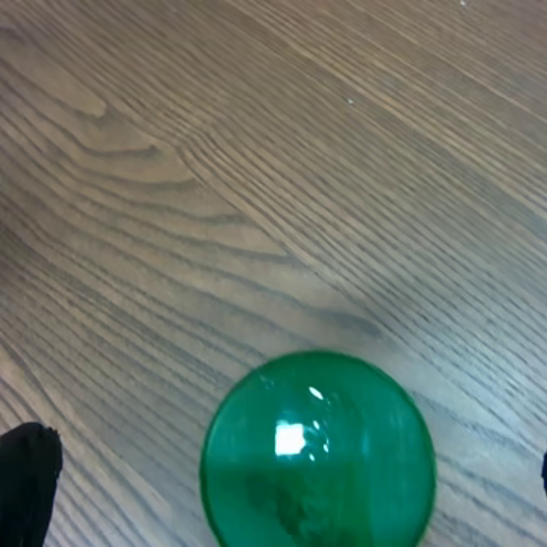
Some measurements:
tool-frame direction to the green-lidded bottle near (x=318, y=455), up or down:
down
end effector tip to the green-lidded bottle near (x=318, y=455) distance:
3.9 centimetres
